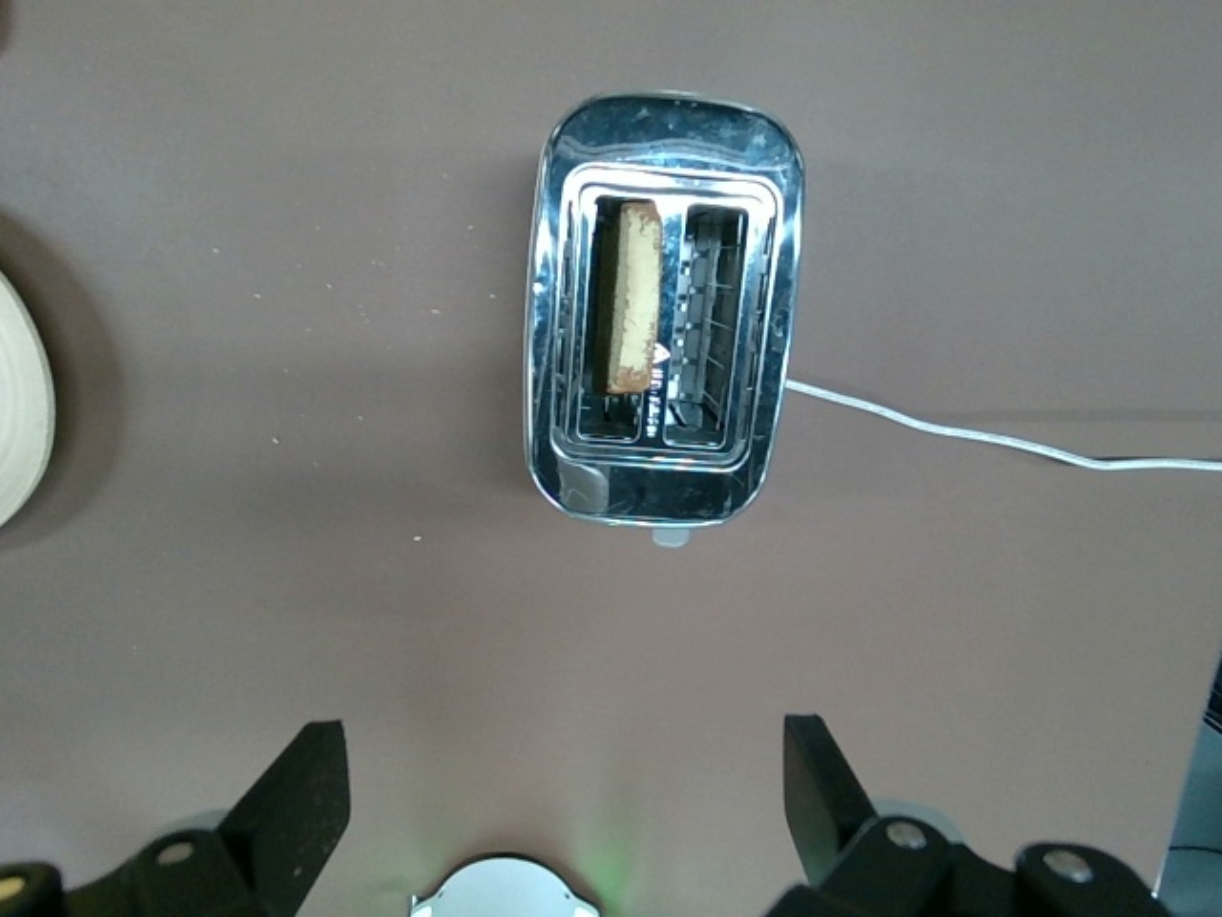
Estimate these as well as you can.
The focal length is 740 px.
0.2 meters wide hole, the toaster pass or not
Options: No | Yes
Yes
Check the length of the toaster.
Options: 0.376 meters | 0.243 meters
0.243 meters
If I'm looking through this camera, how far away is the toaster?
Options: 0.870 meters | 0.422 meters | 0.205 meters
0.422 meters
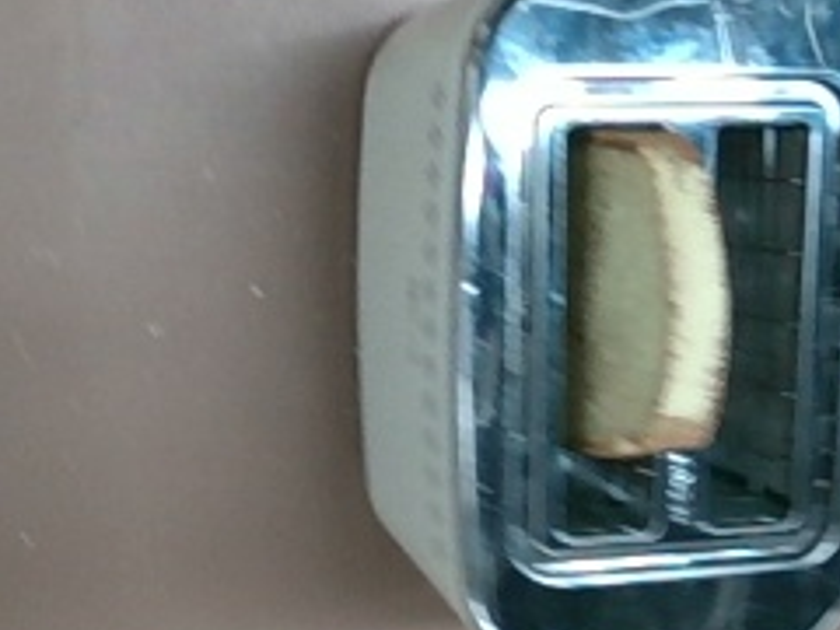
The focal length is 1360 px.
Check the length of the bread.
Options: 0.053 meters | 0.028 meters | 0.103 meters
0.103 meters
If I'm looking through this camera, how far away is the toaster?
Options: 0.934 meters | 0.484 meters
0.484 meters
